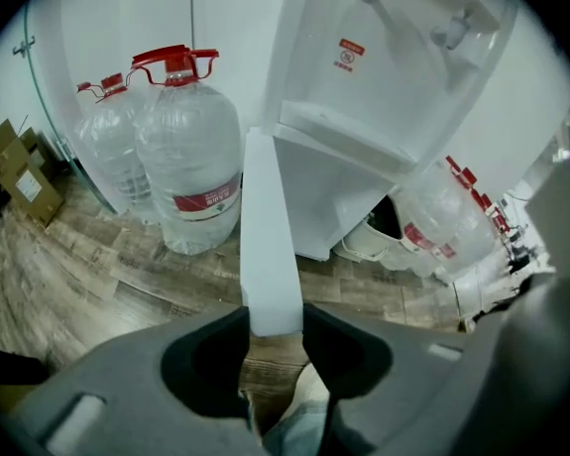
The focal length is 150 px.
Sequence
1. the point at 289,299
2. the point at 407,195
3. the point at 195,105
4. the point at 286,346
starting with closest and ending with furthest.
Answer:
the point at 289,299
the point at 195,105
the point at 286,346
the point at 407,195

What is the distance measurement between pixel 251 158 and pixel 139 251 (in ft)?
1.93

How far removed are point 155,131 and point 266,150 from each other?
21.7cm

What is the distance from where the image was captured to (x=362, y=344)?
0.149ft

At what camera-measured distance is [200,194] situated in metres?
0.32

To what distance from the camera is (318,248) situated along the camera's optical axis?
1.739ft

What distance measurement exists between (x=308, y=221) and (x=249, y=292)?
0.49m

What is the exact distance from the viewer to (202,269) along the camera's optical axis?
1.475 feet

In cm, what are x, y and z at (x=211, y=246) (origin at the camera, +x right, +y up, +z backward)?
(-25.6, -6.3, -48.7)

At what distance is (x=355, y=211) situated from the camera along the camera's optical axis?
37.8cm

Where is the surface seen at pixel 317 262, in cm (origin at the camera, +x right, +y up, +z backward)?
(12.7, -13.2, -56.3)

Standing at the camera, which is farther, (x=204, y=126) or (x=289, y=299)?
(x=204, y=126)

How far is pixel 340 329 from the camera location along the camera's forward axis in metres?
0.06

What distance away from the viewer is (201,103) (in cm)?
19.8

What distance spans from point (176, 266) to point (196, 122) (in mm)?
441

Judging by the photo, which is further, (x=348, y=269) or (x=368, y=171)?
(x=348, y=269)

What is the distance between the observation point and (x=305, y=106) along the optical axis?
0.19 m

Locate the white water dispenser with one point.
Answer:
[397,93]
